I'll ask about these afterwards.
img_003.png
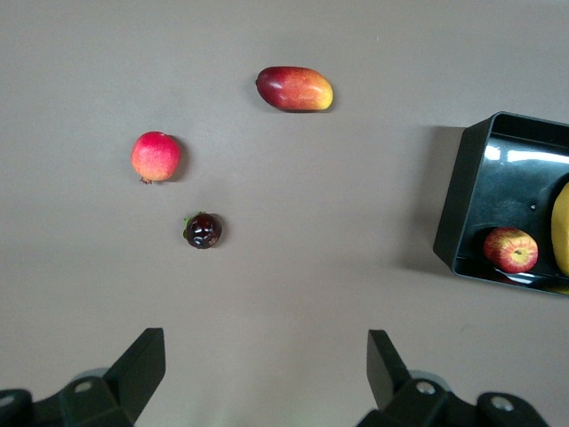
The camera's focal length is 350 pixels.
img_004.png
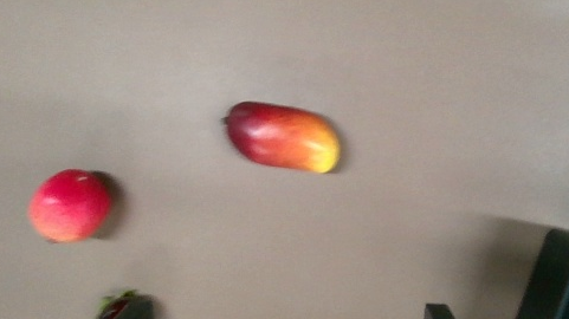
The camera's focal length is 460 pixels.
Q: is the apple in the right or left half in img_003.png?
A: right
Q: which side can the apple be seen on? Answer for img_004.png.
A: left
